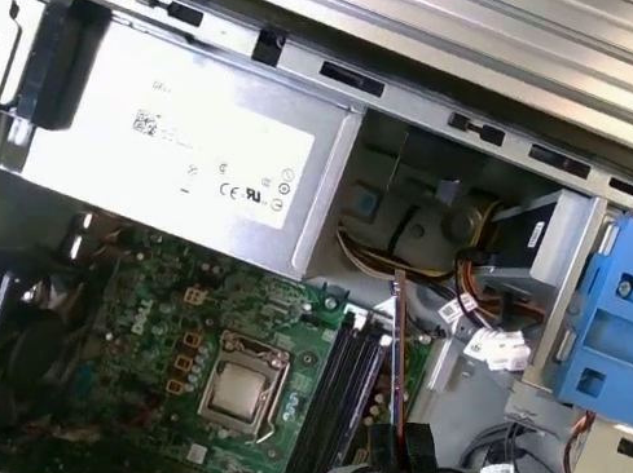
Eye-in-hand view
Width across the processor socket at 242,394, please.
2.0 inches
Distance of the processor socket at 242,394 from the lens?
14.4 inches
